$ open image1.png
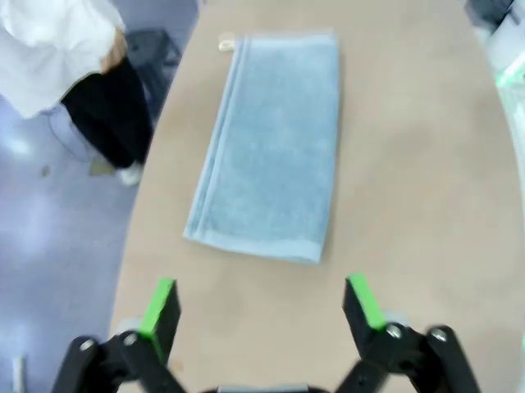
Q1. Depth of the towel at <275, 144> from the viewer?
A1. approx. 40.1 centimetres

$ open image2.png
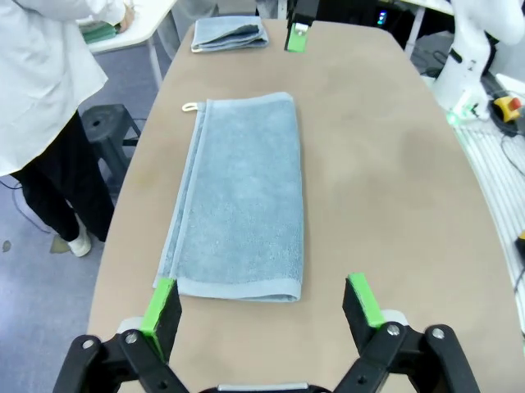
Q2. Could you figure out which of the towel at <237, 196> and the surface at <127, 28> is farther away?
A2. the surface at <127, 28>

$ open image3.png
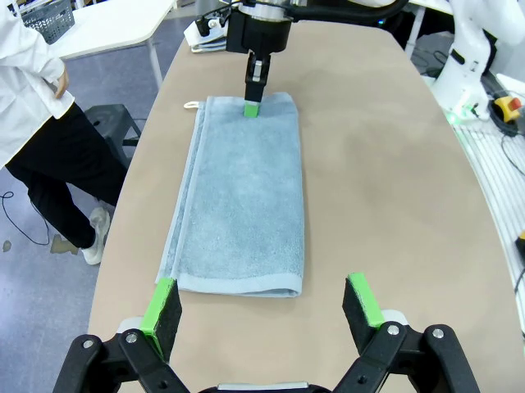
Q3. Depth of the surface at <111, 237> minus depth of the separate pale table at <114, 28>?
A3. approx. -43.9 centimetres

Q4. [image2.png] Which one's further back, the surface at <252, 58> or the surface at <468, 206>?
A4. the surface at <252, 58>

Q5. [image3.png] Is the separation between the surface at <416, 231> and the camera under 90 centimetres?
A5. yes

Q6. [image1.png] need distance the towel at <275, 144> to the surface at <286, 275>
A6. approx. 17.5 centimetres

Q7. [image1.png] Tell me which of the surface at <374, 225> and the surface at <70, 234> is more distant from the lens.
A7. the surface at <70, 234>

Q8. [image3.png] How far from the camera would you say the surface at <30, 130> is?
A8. approx. 60.4 centimetres

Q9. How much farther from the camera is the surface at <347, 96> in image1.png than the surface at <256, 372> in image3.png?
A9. 13.5 centimetres

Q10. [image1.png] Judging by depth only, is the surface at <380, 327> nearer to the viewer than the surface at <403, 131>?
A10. yes

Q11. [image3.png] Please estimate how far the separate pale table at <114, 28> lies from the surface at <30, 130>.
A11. approx. 47.3 centimetres

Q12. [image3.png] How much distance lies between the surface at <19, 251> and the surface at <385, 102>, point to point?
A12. approx. 185.4 centimetres

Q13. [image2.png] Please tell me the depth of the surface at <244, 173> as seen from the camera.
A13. approx. 43.1 centimetres

